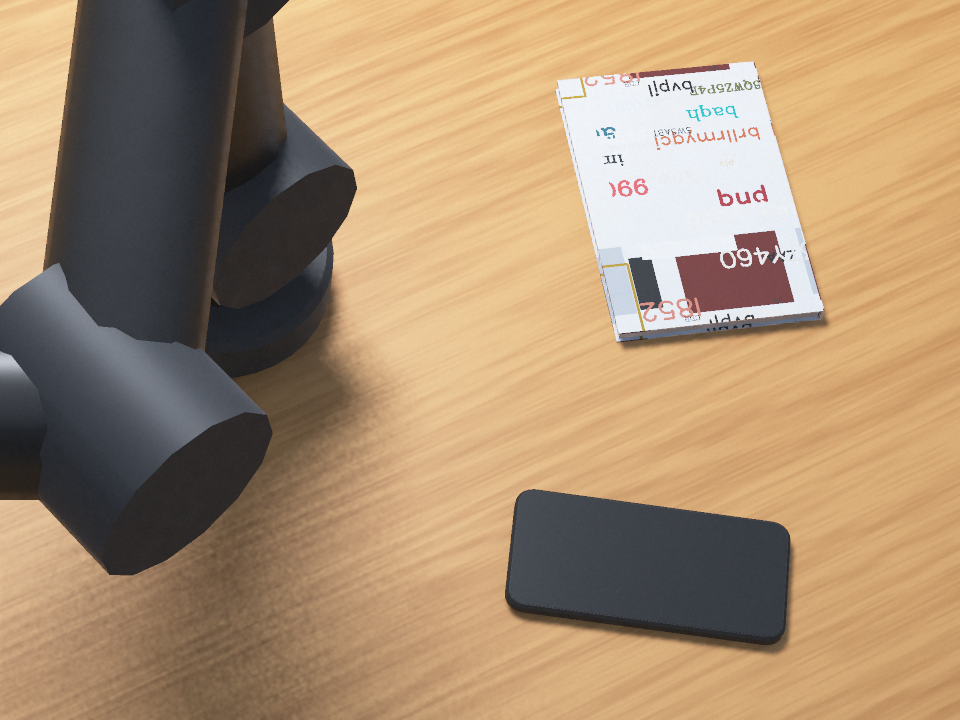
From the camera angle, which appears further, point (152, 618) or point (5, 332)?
point (152, 618)

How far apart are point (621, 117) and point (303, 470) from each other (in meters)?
0.298

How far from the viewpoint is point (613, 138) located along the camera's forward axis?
74.23 inches

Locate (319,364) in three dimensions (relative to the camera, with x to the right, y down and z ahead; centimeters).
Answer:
(-8.8, 0.2, 179.9)

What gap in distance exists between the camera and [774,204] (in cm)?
187.2

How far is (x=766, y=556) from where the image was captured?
1.754m

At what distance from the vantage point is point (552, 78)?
191.5 cm

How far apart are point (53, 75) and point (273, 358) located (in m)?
0.232

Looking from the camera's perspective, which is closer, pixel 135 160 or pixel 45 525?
pixel 135 160

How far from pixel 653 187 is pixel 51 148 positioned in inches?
13.53

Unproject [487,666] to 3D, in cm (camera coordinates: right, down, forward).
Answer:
(0.4, 16.1, 171.3)

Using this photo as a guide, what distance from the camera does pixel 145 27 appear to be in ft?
4.753

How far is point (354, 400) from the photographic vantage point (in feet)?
5.869

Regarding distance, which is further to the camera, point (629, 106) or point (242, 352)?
point (629, 106)

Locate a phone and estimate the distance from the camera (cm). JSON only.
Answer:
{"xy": [648, 567], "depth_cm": 174.4}

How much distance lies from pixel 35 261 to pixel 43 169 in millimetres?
62

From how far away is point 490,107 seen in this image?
190.0 centimetres

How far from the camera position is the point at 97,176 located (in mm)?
1444
